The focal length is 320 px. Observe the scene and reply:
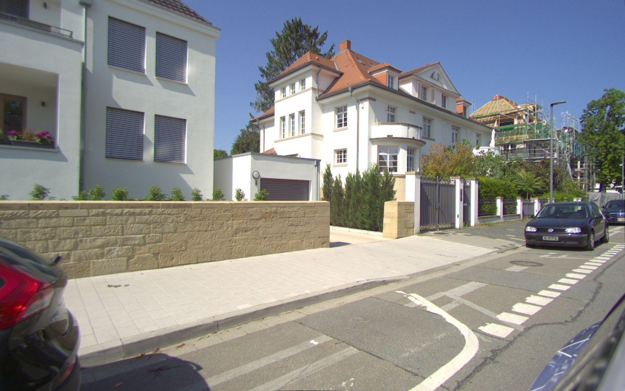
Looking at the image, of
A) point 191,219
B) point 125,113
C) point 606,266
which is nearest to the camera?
point 191,219

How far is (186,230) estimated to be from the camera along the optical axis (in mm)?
6673

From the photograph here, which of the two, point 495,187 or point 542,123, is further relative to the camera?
point 542,123

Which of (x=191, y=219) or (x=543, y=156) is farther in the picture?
(x=543, y=156)

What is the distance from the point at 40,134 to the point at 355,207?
34.3ft

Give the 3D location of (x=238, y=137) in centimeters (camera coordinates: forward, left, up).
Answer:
(5432, 1169, 875)

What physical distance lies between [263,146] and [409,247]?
23110 millimetres

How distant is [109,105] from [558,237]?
48.7 ft

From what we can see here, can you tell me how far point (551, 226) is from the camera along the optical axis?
994 cm

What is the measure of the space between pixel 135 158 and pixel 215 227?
20.8ft

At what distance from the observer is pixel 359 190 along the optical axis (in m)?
13.5

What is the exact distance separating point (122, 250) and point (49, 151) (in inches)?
196

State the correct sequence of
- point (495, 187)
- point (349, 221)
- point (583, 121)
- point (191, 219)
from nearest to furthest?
point (191, 219), point (349, 221), point (495, 187), point (583, 121)

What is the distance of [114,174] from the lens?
433 inches

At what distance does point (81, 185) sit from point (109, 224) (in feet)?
19.3

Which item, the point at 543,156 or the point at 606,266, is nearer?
the point at 606,266

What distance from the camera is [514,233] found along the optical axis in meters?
13.1

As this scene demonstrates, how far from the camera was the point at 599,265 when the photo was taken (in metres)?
7.32

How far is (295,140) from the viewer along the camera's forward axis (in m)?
25.1

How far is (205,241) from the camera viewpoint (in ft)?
22.6

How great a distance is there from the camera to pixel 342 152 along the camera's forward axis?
906 inches

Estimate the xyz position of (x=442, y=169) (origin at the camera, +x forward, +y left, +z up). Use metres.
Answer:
(18.38, -7.65, 1.24)

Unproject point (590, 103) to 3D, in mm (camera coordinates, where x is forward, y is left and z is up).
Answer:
(50915, -44447, 13435)
